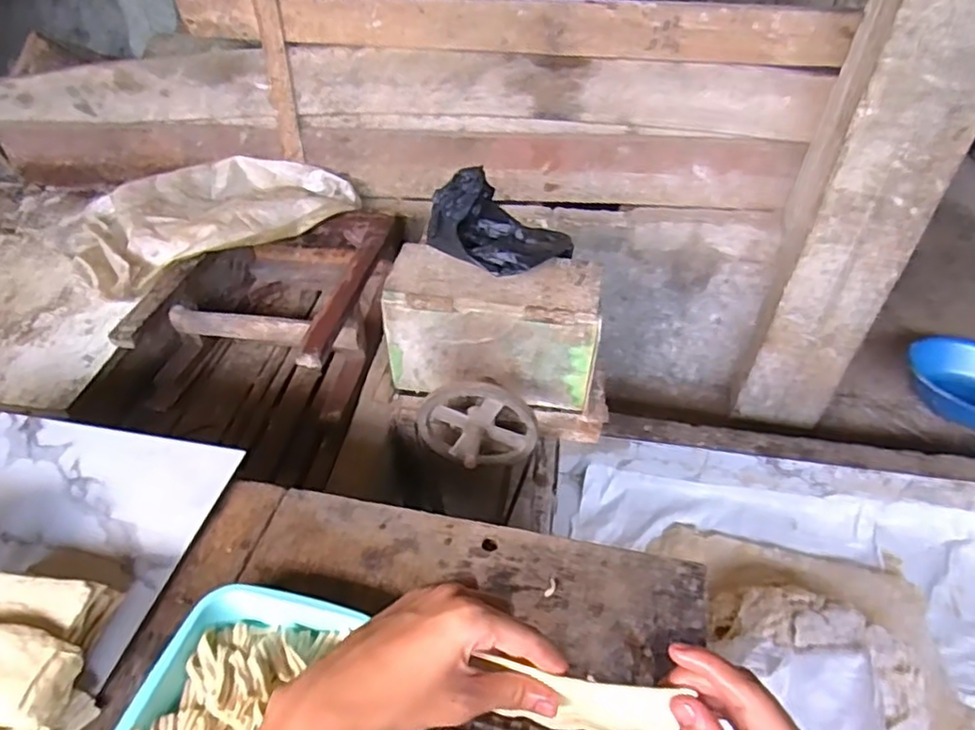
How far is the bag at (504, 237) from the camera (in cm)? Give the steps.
Opposite edges: (459, 169), (569, 258)
Real size ≈ 23.5 cm
Apparent size = √((569 − 459)² + (258 − 169)²) = 141 px
Focal length ≈ 640 px
Depth = focal length × real size / apparent size = 640 × 23.5 / 141 = 106.7 cm
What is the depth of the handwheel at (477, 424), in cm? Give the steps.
Opposite edges: (416, 426), (537, 426)
Real size ≈ 19.8 cm
Apparent size = 537 − 416 = 121 px
Depth = focal length × real size / apparent size = 640 × 19.8 / 121 = 104.7 cm
